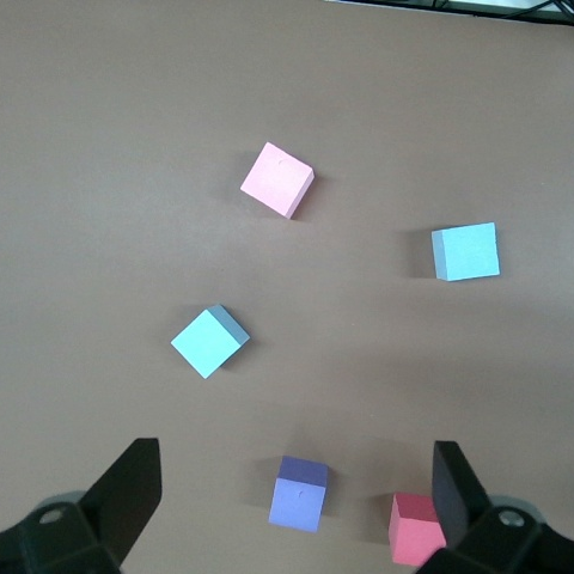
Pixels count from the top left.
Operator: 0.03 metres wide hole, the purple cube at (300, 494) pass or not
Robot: no
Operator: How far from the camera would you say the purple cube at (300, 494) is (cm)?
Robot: Somewhere near 55.8 centimetres.
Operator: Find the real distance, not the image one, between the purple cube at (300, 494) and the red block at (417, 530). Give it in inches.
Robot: Approximately 5.8 inches.
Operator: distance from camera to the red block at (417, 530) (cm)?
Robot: The depth is 55.5 centimetres.
